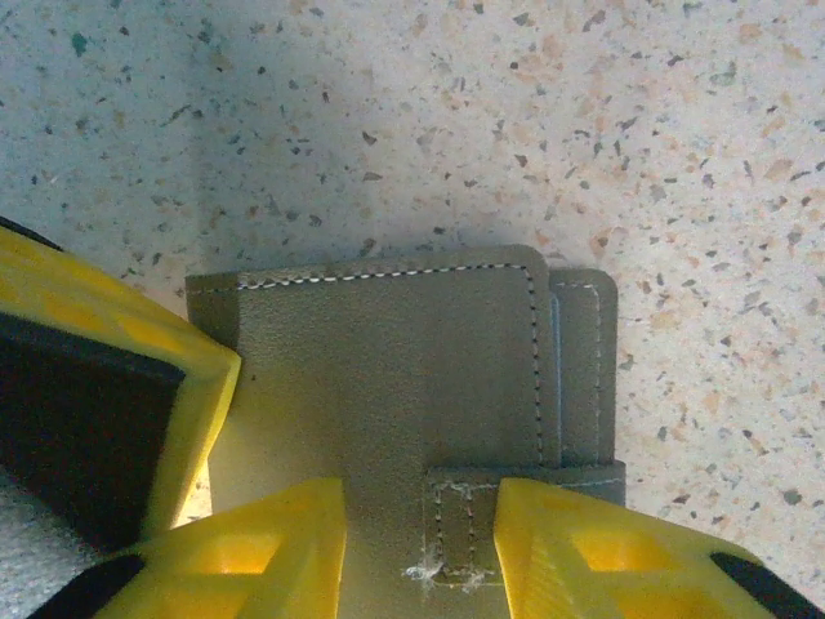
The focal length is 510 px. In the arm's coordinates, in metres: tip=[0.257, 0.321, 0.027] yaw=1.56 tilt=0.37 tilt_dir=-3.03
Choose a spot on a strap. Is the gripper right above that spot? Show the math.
Strap: at (454, 522)
Going straight down, the gripper lands at: (422, 497)
Offset right in the picture ≈ 0.006 m
Offset up in the picture ≈ -0.004 m
Picture right, in the arm's axes = (cos(yaw), sin(yaw)) = (cos(1.56), sin(1.56)) = (0.011, 1.000)
Picture up, in the arm's axes = (-sin(yaw), cos(yaw)) = (-1.000, 0.011)
Move = offset right × picture right + offset up × picture up = 0.006 × (0.011, 1.000) + (-0.004) × (-1.000, 0.011) = (0.004, 0.006) m
New position = tip + move = (0.257, 0.321) + (0.004, 0.006) = (0.261, 0.327) m
Distance to move = √(0.004² + 0.006²) = 0.007 m
Lined up (within 0.02 m)? 0.007 < 0.02, so yes
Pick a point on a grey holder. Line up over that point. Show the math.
Grey holder: at (388, 374)
Going straight down, the gripper lands at: (422, 497)
Offset right in the picture ≈ -0.006 m
Offset up in the picture ≈ 0.024 m
Picture right, in the arm's axes = (cos(yaw), sin(yaw)) = (cos(1.56), sin(1.56)) = (0.011, 1.000)
Picture up, in the arm's axes = (-sin(yaw), cos(yaw)) = (-1.000, 0.011)
Move = offset right × picture right + offset up × picture up = -0.006 × (0.011, 1.000) + 0.024 × (-1.000, 0.011) = (-0.024, -0.006) m
New position = tip + move = (0.257, 0.321) + (-0.024, -0.006) = (0.233, 0.315) m
Distance to move = √((-0.024)² + (-0.006)²) = 0.025 m
Lined up before moving (within 0.02 m)? 0.025 ≥ 0.02, so no
